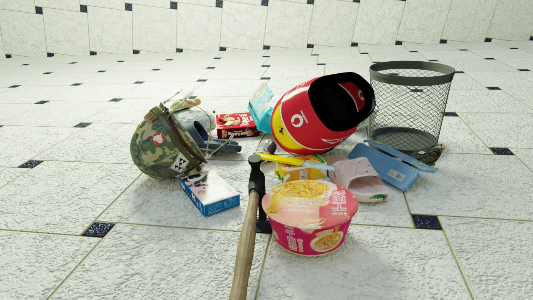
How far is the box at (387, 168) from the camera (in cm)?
96.0
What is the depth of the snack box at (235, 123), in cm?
128.9
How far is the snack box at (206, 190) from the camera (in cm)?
88.1
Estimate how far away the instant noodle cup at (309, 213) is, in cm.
72.7
